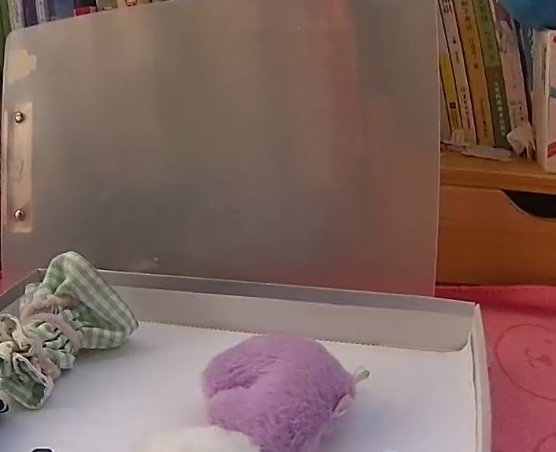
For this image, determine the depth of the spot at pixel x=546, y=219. Approx. 0.367 m
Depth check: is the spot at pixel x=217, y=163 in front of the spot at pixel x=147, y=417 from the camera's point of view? No
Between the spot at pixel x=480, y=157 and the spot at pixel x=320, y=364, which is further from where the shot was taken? The spot at pixel x=480, y=157
